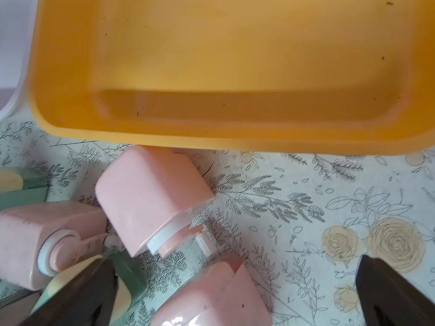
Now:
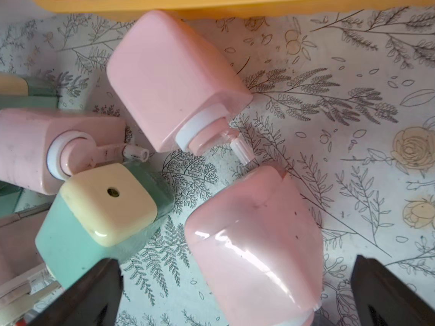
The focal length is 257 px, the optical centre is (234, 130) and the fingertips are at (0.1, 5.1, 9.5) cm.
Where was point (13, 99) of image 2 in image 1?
[10, 195]
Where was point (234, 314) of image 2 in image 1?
out of view
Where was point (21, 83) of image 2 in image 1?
[17, 180]
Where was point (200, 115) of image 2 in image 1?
[167, 228]
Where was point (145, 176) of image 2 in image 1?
[122, 266]
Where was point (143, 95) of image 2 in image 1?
[122, 211]
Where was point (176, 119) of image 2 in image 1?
[147, 233]
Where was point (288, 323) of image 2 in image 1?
out of view
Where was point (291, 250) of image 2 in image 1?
out of view
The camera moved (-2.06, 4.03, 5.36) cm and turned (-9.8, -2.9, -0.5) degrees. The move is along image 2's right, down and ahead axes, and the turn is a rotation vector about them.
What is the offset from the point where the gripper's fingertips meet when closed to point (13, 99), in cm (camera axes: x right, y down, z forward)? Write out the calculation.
Match in image 1: (10, 195)
Lens distortion: small, but non-square pixels can throw off triangulation
Depth ~ 23.7 cm
Right of the camera ~ -20.4 cm
Down from the camera ~ -2.7 cm
Offset = (right, down, depth) - fingertips = (-20.4, -2.7, 23.7) - (0.1, 5.1, 9.5) = (-20.5, -7.8, 14.2) cm
Between the fingers? no
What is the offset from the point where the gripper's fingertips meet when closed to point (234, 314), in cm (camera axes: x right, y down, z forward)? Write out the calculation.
Match in image 1: out of view, so can't triangulate
Depth ~ 13.1 cm
Right of the camera ~ 0.0 cm
Down from the camera ~ 8.8 cm
Offset = (right, down, depth) - fingertips = (0.0, 8.8, 13.1) - (0.1, 5.1, 9.5) = (-0.1, 3.7, 3.6) cm
Between the fingers? no
